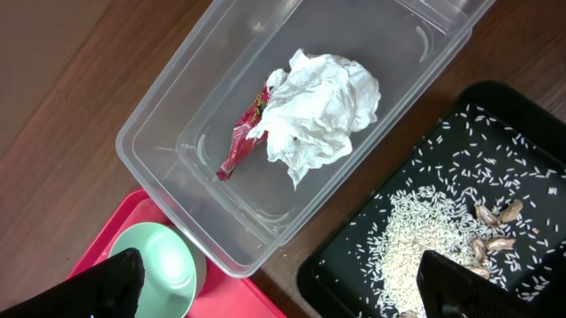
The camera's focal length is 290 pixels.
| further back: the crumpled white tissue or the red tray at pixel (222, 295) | the red tray |
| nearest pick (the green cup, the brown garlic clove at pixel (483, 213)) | the brown garlic clove |
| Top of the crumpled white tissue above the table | 4.2 cm |
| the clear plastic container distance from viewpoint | 35.9 cm |
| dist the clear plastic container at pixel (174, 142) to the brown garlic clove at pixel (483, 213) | 34.9 cm |
